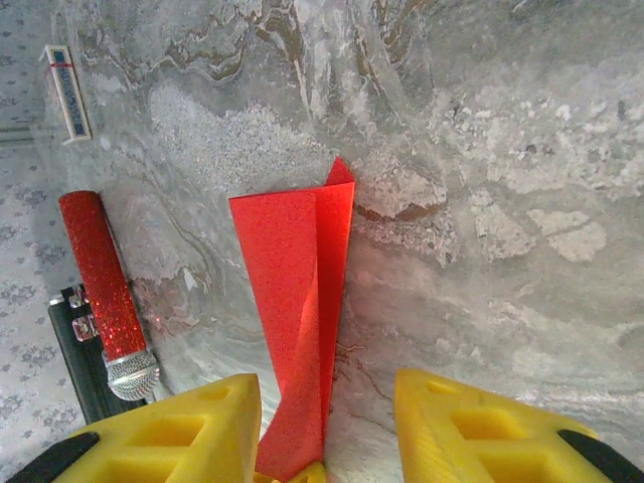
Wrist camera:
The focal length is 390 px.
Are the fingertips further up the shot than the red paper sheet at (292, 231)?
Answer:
No.
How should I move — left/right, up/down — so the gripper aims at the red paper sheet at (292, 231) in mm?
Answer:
Go 14 mm left and 6 mm up.
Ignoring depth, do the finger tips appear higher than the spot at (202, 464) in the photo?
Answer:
Yes.
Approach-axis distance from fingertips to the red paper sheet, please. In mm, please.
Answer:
Around 80 mm to go.
